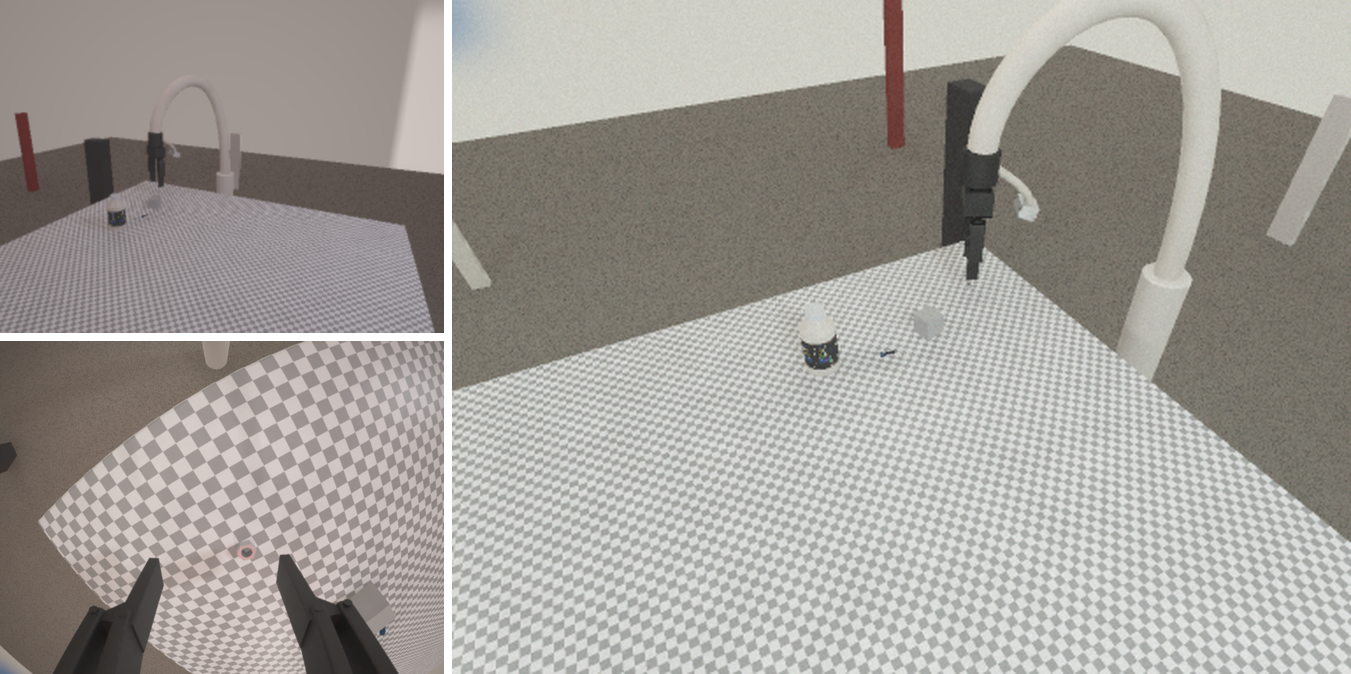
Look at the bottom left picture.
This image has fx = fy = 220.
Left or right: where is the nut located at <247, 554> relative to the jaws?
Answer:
right
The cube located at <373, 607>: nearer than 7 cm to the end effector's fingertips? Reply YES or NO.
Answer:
NO
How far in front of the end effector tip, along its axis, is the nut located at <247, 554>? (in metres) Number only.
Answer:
0.030
